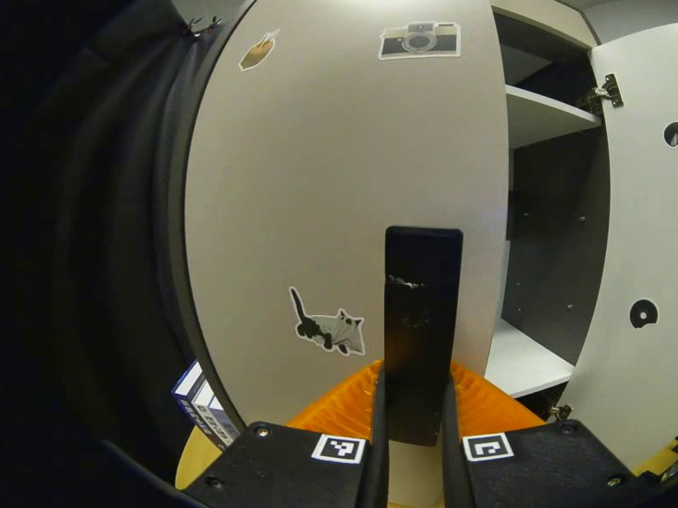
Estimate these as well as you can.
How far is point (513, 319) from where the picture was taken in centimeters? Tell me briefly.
From the lens, point (513, 319) is about 44.4 cm away.
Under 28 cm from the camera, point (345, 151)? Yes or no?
Yes.
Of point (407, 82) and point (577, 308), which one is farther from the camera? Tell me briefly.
Of point (577, 308) and point (407, 82), the one with the larger depth is point (577, 308).
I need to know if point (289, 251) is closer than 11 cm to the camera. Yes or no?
No.
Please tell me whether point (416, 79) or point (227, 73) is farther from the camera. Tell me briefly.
Comparing point (227, 73) and point (416, 79), the more distant object is point (227, 73).
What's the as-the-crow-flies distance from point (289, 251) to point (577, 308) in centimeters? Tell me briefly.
The distance from point (289, 251) to point (577, 308) is 38.9 cm.
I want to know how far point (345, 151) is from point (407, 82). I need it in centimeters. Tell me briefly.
The real-world distance between point (345, 151) and point (407, 82) is approximately 5.5 cm.
